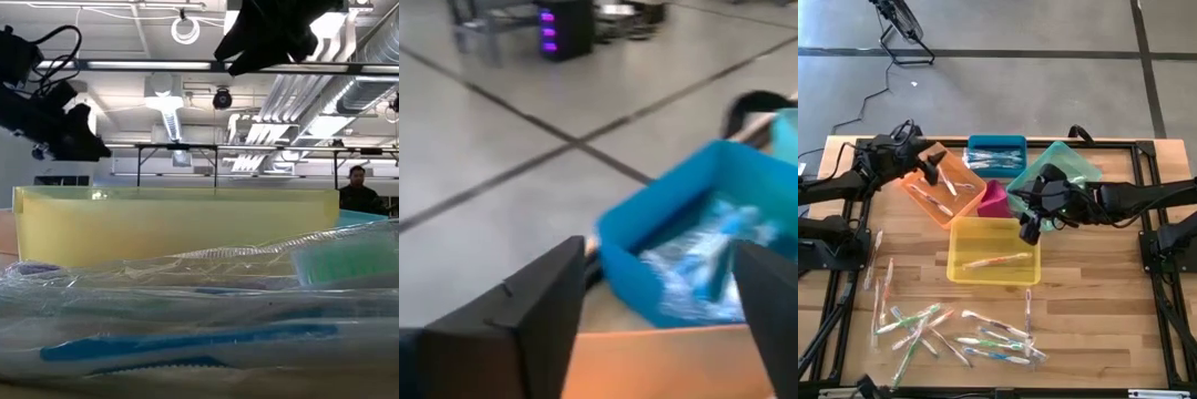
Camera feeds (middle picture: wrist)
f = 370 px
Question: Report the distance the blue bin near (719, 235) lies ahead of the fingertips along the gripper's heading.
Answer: Something like 15.3 centimetres.

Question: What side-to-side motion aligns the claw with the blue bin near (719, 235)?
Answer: I'd say 5.7 centimetres to the right.

